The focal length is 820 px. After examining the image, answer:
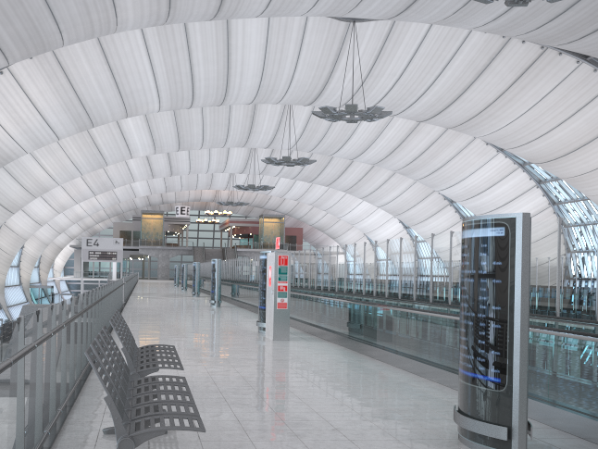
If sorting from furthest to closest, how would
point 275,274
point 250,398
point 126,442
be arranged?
point 275,274
point 250,398
point 126,442

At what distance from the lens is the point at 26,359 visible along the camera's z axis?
5.58 metres

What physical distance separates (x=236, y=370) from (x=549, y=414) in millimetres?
4912

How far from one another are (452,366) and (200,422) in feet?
20.0

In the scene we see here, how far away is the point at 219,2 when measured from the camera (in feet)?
100

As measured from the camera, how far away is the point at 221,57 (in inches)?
1724

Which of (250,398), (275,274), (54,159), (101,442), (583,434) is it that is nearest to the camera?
(101,442)

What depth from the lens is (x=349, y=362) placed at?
42.3ft

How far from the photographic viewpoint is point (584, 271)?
1037 cm

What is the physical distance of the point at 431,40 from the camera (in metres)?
43.9

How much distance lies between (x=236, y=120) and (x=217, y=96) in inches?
581

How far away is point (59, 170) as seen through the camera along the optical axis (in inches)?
2462

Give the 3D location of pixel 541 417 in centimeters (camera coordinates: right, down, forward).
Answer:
(233, 186, 792)

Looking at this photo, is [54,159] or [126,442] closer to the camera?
[126,442]

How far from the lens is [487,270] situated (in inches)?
256

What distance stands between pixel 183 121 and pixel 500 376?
57.2 m

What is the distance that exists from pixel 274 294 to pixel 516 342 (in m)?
10.8

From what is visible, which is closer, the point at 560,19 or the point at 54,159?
the point at 560,19

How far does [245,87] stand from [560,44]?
1794 cm

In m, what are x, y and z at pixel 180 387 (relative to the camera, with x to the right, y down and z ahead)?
(-0.94, 1.29, 6.42)

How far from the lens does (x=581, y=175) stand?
5253 cm

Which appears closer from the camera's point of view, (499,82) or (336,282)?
(336,282)

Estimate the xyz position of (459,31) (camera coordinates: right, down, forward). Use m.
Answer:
(8.30, -9.95, 43.42)
